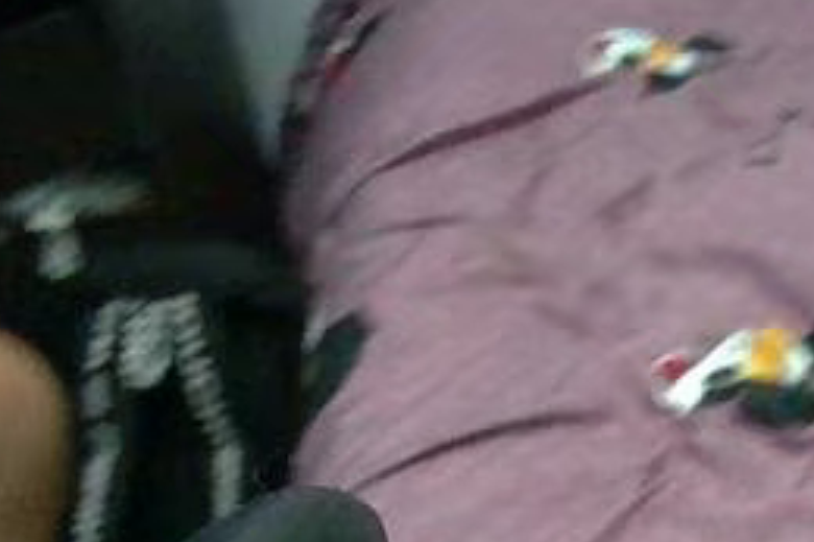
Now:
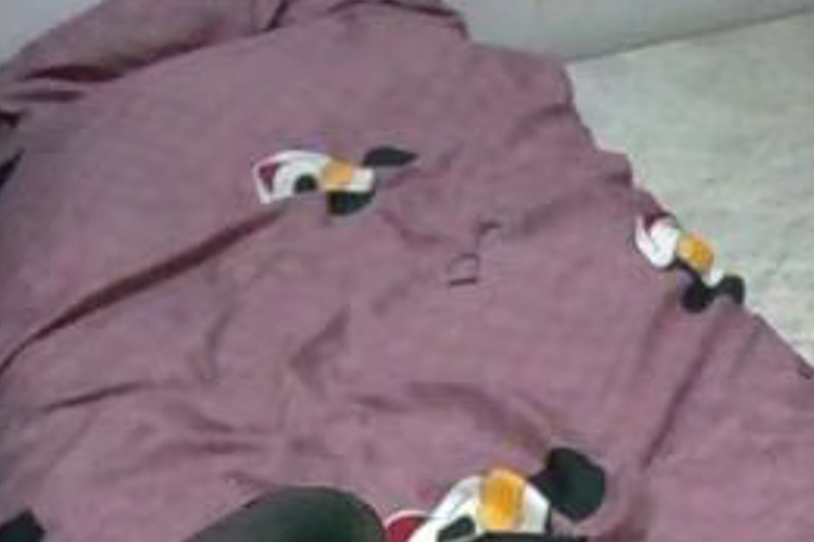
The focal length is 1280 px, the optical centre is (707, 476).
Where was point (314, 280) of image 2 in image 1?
[627, 146]
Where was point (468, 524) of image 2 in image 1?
[733, 371]
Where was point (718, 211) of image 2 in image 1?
out of view
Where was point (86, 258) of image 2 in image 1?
[433, 105]
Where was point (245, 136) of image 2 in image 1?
[582, 12]
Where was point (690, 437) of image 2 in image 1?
out of view
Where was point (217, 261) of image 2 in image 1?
[544, 121]
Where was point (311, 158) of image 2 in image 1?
[639, 38]
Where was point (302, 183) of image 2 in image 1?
[627, 59]
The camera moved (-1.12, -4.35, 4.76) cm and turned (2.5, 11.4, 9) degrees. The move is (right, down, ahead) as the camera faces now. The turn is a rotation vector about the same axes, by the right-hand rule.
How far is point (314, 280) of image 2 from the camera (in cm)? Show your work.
In image 1: (627, 146)
Lens distortion: small
With the camera's turn undone = (627, 146) rotated by (-2.5, -11.4, -9) degrees = (319, 231)
Disparity in y = 231 - 280 = -49 px
Pixels from centre = 231 - 476 = -245 px
Depth = (focal length * move down - pixels from centre * move ahead) / disparity = (1280 * (-4.35) - (-245) * 4.76) / (-49) = (-5568 - (-1166.2)) / (-49) = -4401.8 / (-49) = 89.8 cm
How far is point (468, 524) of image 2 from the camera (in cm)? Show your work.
In image 1: (733, 371)
Lens distortion: small
With the camera's turn undone = (733, 371) rotated by (-2.5, -11.4, -9) degrees = (464, 443)
Disparity in y = 443 - 524 = -81 px
Pixels from centre = 443 - 476 = -33 px
Depth = (focal length * move down - pixels from centre * move ahead) / disparity = (1280 * (-4.35) - (-33) * 4.76) / (-81) = (-5568 - (-157.08)) / (-81) = -5410.92 / (-81) = 66.8 cm
